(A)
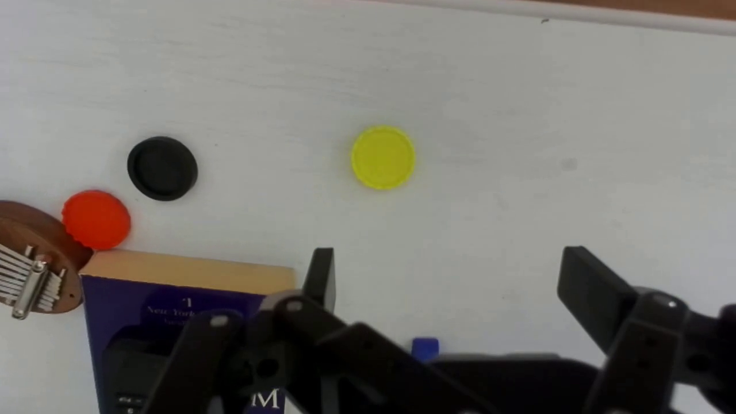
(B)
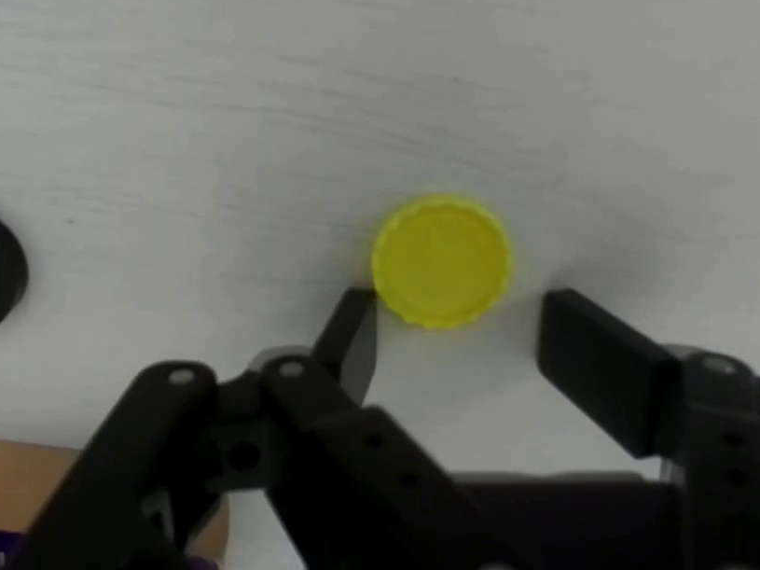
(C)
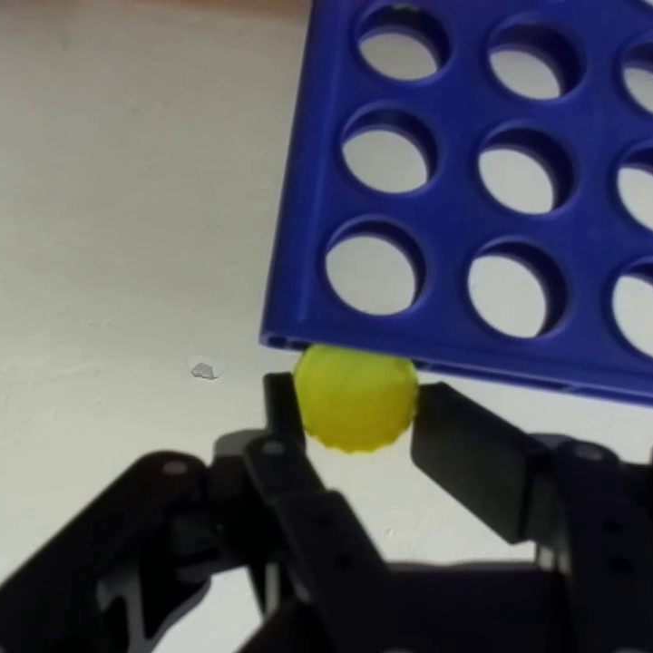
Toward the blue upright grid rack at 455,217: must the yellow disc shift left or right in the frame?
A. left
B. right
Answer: B. right
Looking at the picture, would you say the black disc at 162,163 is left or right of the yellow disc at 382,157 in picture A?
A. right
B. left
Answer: B. left
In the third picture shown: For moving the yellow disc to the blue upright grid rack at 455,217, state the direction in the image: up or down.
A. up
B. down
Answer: A. up
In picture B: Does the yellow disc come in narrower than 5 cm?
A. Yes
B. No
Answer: A. Yes
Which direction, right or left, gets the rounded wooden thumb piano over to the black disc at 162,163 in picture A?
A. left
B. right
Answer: B. right
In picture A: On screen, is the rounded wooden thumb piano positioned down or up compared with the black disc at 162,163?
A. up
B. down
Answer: B. down
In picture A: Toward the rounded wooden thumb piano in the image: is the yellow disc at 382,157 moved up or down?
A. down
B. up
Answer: A. down
